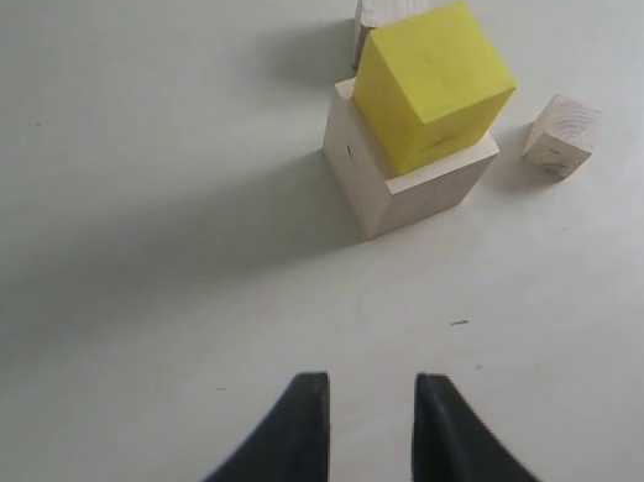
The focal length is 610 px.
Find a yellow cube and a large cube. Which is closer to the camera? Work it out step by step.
Yellow cube: at (433, 85), depth ≈ 31.3 cm
Large cube: at (389, 200), depth ≈ 36.6 cm
Comparison: 31.3 < 36.6
Closer to the camera: yellow cube
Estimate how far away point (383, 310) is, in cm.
41.4
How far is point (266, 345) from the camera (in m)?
0.393
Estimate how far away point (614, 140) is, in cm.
49.5
